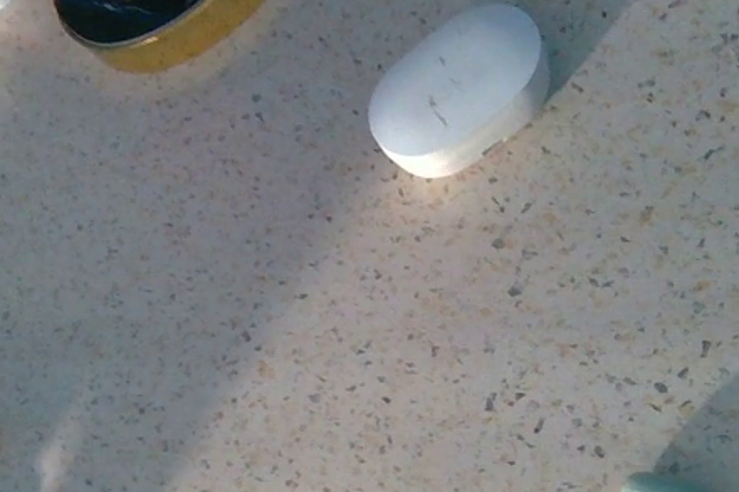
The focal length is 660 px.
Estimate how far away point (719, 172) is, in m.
0.19
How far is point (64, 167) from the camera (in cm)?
34.1
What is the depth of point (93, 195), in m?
0.32
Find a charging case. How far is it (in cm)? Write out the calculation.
Pixel: (467, 86)
Edges: (383, 150), (538, 34)
Size in the image = √((538 - 383)² + (150 - 34)²) = 194 px
Real size ≈ 5.7 cm
Depth = focal length · real size / size in the image = 660 · 5.7 / 194 = 19.4 cm
